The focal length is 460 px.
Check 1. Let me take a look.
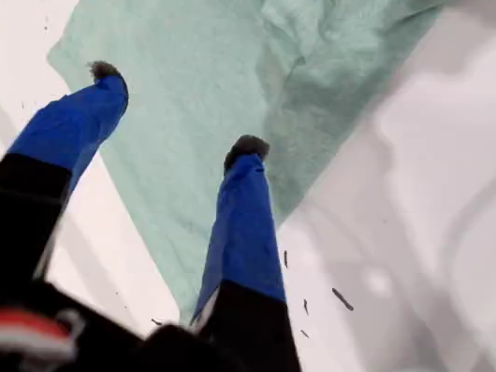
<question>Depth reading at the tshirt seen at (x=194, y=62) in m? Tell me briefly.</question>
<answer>I'd say 0.298 metres.</answer>
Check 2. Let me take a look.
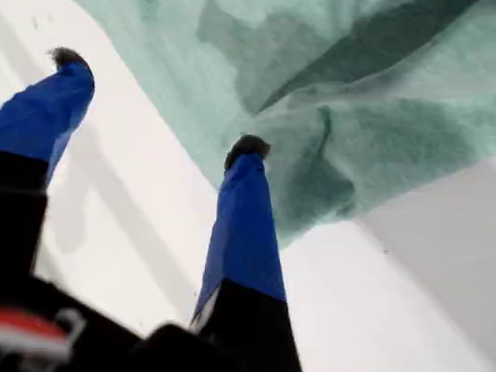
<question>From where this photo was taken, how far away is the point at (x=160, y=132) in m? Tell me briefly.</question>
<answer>It's roughly 0.261 metres from the lens.</answer>
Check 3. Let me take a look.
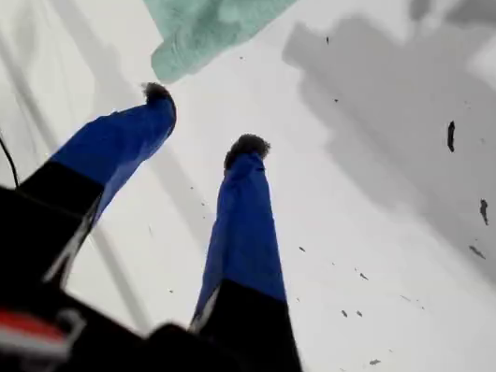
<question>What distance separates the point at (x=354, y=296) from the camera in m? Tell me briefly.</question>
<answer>0.218 metres.</answer>
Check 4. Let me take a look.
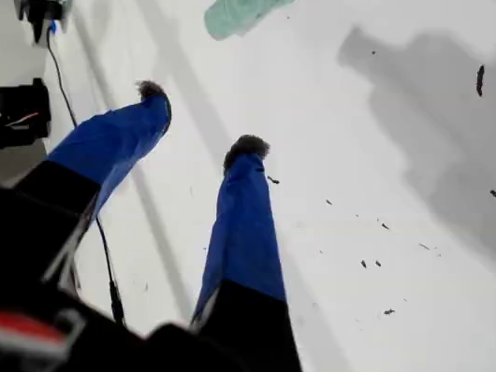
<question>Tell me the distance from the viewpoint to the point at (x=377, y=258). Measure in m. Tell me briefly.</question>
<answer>That's 0.217 metres.</answer>
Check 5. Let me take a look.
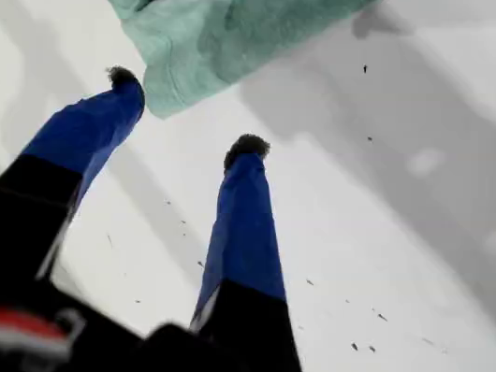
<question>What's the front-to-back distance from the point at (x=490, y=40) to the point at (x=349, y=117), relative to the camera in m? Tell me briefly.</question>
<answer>Close to 0.035 metres.</answer>
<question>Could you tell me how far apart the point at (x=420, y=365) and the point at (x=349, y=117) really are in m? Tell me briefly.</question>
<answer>roughly 0.119 metres</answer>
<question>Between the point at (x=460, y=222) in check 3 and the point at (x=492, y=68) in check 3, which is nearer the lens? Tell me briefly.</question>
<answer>I'd say the point at (x=492, y=68) in check 3.</answer>
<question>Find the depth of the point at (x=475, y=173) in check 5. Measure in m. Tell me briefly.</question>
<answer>The camera is 0.157 metres from the point at (x=475, y=173) in check 5.</answer>
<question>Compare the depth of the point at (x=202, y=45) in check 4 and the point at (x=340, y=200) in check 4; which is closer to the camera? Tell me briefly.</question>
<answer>The point at (x=340, y=200) in check 4 is in front.</answer>
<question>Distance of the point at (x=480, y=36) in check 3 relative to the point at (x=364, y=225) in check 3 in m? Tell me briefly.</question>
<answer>That's roughly 0.088 metres.</answer>
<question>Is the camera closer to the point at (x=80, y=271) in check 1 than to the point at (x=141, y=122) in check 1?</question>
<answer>no</answer>
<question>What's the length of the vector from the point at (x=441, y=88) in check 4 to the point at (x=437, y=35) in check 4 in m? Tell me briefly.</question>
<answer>Best guess: 0.020 metres.</answer>
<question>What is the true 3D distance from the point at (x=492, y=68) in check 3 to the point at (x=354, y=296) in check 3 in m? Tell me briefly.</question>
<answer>The distance is about 0.117 metres.</answer>
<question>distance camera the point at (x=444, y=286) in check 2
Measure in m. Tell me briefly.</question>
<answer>It's roughly 0.172 metres from the lens.</answer>
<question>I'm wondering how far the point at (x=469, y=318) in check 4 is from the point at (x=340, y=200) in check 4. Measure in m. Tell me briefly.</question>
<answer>About 0.075 metres.</answer>
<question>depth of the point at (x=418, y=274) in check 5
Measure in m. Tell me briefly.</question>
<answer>Approximately 0.189 metres.</answer>
